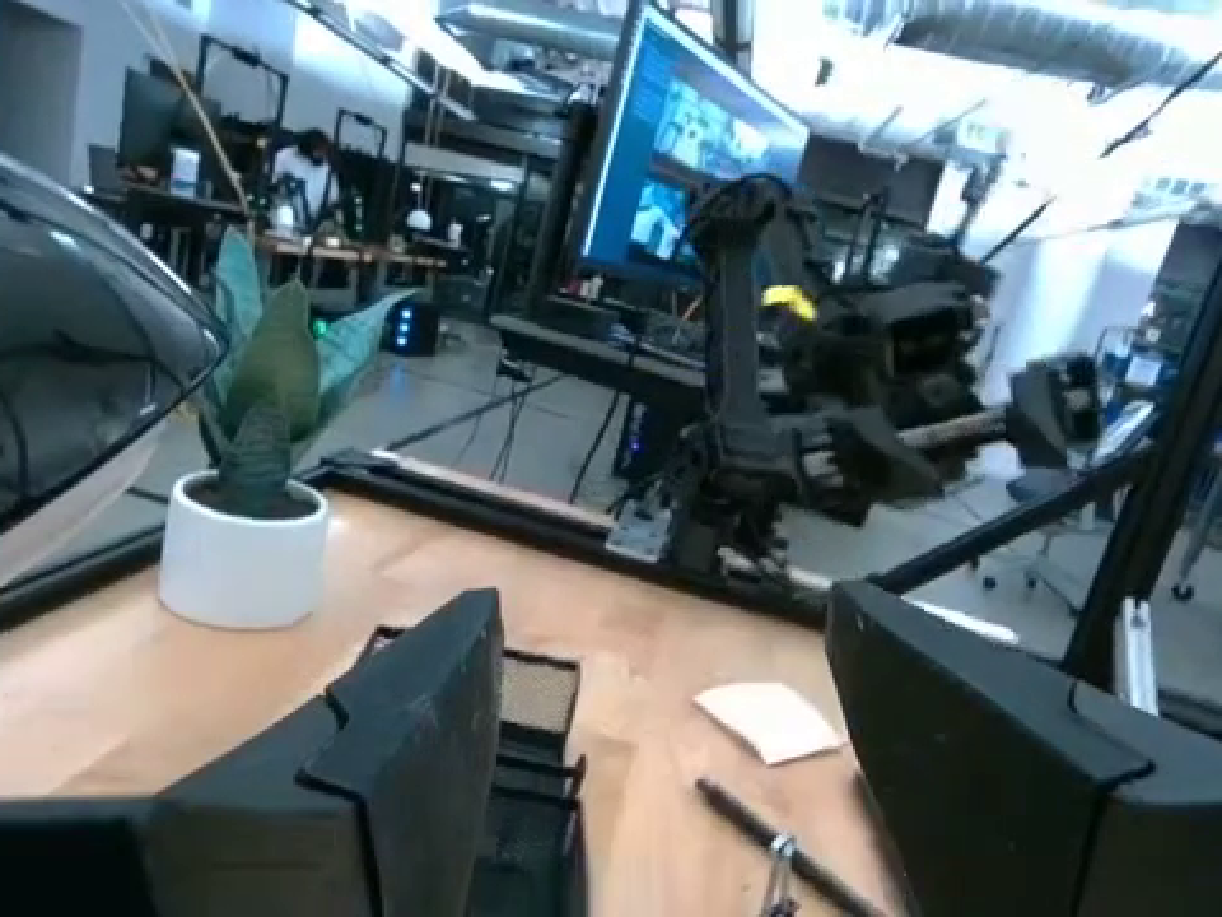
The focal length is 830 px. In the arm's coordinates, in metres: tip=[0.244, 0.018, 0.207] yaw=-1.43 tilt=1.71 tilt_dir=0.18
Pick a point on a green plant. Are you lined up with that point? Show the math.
Green plant: pixel (245, 548)
Spot straight below the gripper: below the picture
Error right in the picture ~ -0.182 m
Error up in the picture ~ 0.372 m
Picture right, in the arm's axes = (cos(yaw), sin(yaw)) = (cos(-1.43), sin(-1.43)) = (0.140, -0.990)
Picture up, in the arm's axes = (-sin(yaw), cos(yaw)) = (0.990, 0.140)
Move = error right * picture right + error up * picture up = -0.182 * (0.140, -0.990) + 0.372 * (0.990, 0.140) = (0.343, 0.232) m
Goal = tip + move = (0.244, 0.018) + (0.343, 0.232) = (0.587, 0.250) m
Length of the move = sqrt(0.343**2 + 0.232**2) = 0.414 m
Lined up (within 0.02 m)? 0.414 >= 0.02, so no
